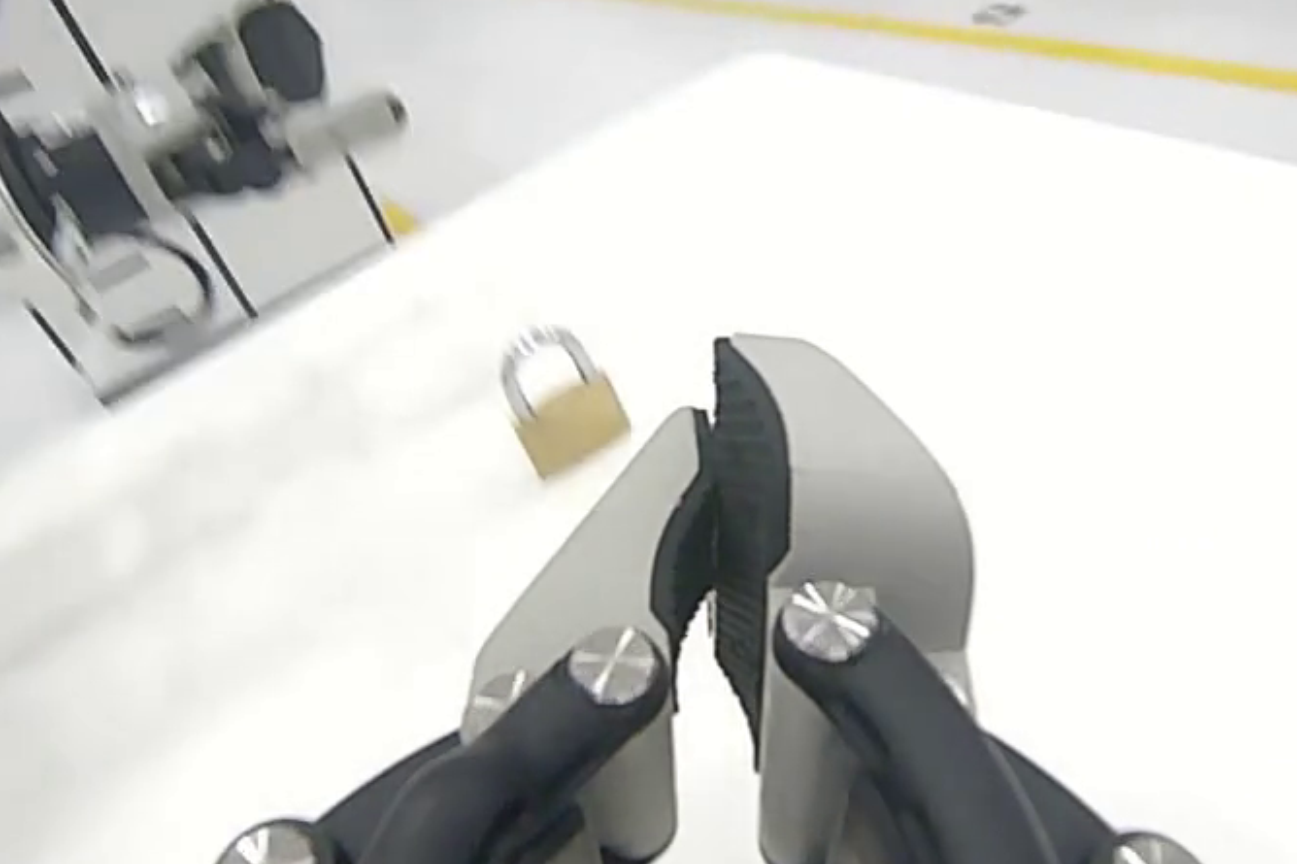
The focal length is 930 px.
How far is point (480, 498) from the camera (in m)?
0.40
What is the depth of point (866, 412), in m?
0.11
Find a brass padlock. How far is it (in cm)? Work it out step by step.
Position in the image: (562, 430)
Edge pixels: (515, 417), (602, 373)
Apparent span = √((602 - 515)² + (417 - 373)²) = 97 px
Physical span ≈ 4.0 cm
Distance = focal length · physical span / apparent span = 930 · 4.0 / 97 = 38.4 cm
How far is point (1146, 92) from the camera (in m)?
1.98
